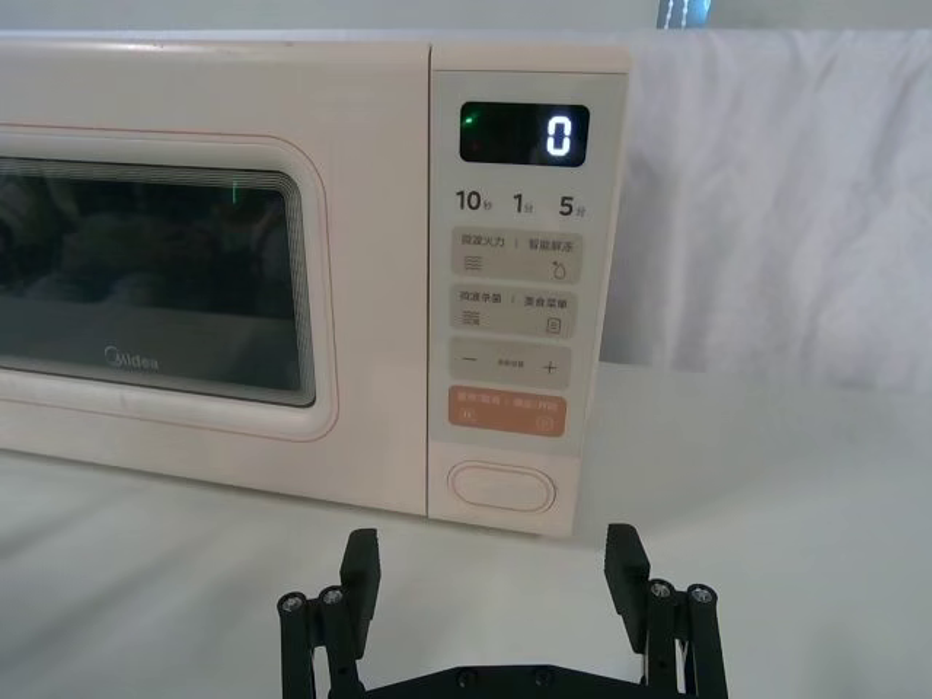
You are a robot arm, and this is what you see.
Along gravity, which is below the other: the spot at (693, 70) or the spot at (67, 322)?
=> spot at (67, 322)
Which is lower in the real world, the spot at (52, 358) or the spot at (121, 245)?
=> spot at (52, 358)
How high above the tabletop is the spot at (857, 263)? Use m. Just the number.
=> 0.097
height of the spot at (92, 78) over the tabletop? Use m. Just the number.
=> 0.234
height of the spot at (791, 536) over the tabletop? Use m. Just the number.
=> 0.000
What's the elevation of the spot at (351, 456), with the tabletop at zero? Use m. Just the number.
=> 0.047
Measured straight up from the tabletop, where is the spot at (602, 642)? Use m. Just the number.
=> 0.000
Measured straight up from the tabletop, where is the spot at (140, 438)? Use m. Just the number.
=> 0.036
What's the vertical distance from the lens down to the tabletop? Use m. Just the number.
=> 0.233
